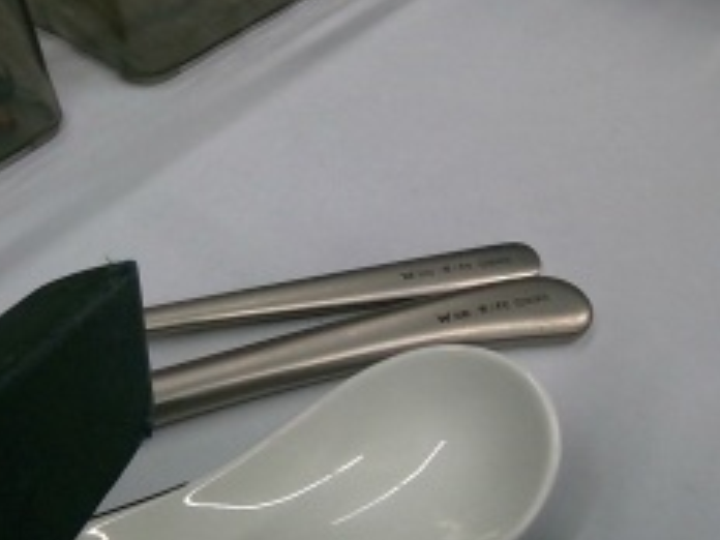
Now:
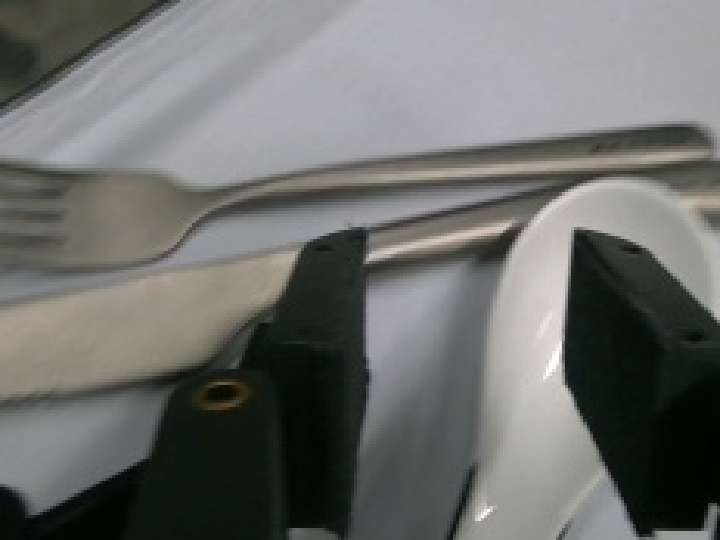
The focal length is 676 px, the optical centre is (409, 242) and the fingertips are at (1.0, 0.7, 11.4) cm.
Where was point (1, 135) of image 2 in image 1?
out of view
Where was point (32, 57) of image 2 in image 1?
out of view
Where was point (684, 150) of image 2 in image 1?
[505, 271]
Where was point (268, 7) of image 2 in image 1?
[102, 162]
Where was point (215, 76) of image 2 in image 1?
[35, 230]
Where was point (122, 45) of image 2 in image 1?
out of view
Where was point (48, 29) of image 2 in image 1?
out of view
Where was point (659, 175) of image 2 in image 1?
[480, 296]
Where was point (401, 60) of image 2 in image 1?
[227, 201]
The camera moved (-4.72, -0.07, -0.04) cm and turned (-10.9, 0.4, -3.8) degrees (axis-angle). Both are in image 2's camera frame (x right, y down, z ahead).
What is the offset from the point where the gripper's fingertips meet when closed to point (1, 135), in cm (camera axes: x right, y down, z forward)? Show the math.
Same point in image 1: out of view, so can't triangulate
Depth ≈ 15.0 cm
Right of the camera = (x - centre x) × depth / focal length = (1 - 409) × 15.0 / 676 = -9.1 cm
Down from the camera = (y - centre y) × depth / focal length = (135 - 242) × 15.0 / 676 = -2.4 cm
Offset = (right, down, depth) - fingertips = (-9.1, -2.4, 15.0) - (1.0, 0.7, 11.4) = (-10.1, -3.1, 3.6) cm
Between the fingers? no
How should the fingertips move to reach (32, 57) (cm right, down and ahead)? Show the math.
Same point in image 1: out of view, so can't triangulate
Depth ≈ 14.9 cm
Right of the camera = (x - centre x) × depth / focal length = (32 - 409) × 14.9 / 676 = -8.3 cm
Down from the camera = (y - centre y) × depth / focal length = (57 - 242) × 14.9 / 676 = -4.1 cm
Offset = (right, down, depth) - fingertips = (-8.3, -4.1, 14.9) - (1.0, 0.7, 11.4) = (-9.3, -4.8, 3.5) cm
Between the fingers? no
